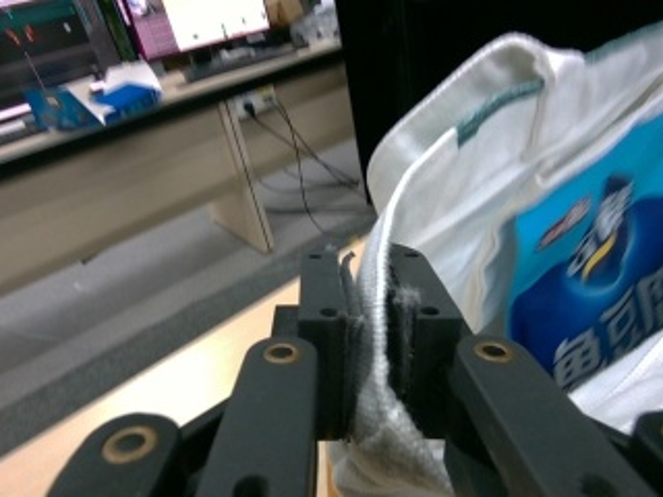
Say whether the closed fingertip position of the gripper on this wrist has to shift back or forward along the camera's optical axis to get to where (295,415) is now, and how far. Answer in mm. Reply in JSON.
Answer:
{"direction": "back", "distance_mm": 57}

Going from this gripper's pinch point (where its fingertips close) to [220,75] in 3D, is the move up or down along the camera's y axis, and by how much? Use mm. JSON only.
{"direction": "up", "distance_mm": 671}

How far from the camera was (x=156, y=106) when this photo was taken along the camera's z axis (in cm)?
147.9

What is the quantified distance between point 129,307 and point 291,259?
0.722 m

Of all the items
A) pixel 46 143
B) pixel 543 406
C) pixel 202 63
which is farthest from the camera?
pixel 202 63

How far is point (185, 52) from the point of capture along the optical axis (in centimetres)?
189.1

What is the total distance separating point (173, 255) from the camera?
2.216 meters

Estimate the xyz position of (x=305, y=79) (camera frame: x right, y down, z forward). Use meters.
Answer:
(-0.107, -0.692, 1.838)

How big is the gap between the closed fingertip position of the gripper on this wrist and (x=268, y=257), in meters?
1.970

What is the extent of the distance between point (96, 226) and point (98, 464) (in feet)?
5.662

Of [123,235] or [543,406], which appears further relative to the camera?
[123,235]

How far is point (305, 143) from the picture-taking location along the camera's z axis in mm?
1955

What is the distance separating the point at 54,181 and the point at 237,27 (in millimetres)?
1051

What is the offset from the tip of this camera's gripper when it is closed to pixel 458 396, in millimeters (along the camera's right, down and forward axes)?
(12, 16, -43)

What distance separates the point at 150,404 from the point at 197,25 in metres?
1.817

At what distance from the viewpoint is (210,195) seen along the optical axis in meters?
1.795

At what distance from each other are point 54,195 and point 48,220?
3.46 inches

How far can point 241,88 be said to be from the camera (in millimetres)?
1659

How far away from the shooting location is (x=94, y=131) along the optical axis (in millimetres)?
1359

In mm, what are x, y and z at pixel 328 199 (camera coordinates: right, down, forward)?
(-18, -261, 2413)

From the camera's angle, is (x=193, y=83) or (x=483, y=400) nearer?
(x=483, y=400)

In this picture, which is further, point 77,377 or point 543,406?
point 77,377

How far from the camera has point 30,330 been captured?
186.9 cm

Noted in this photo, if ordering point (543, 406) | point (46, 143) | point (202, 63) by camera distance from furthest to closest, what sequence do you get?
point (202, 63) > point (46, 143) > point (543, 406)

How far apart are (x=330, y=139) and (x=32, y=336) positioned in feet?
4.977

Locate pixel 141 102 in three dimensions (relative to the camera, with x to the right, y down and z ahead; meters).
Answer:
(-0.610, -0.470, 1.429)

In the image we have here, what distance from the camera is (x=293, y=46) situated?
1951 millimetres
